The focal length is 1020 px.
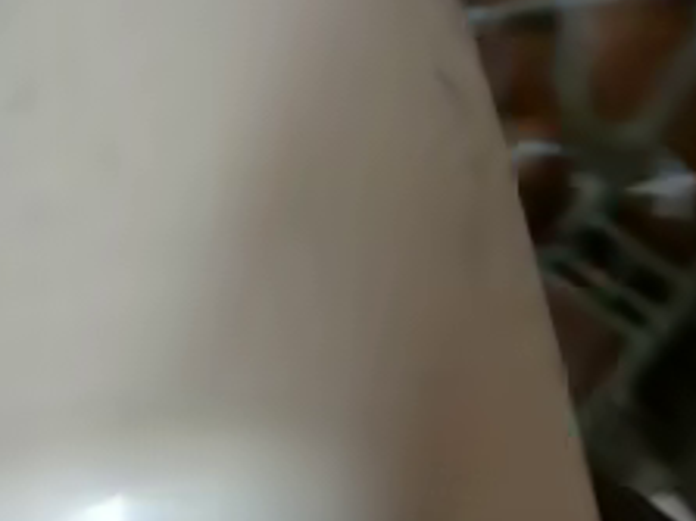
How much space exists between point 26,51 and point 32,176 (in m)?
0.01

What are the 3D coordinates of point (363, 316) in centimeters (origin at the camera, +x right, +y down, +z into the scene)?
(0.1, 0.3, 6.6)

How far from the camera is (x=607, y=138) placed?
0.28 m

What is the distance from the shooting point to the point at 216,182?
6.6cm

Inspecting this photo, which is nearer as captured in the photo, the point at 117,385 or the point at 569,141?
the point at 117,385

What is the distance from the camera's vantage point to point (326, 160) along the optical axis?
0.229 ft

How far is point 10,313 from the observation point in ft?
0.21

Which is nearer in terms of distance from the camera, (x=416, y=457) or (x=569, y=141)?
(x=416, y=457)

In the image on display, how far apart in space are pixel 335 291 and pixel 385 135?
14 millimetres

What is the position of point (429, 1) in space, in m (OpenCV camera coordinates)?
(0.007, -0.022, 0.087)

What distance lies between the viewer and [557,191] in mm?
280

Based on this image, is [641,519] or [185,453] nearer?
[185,453]

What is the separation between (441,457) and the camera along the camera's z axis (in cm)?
6.5

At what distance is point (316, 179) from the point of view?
6.9cm

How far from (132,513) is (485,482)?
0.88 inches

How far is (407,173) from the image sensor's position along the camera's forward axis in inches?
2.91

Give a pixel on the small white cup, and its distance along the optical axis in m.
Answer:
(220, 216), 0.065 m
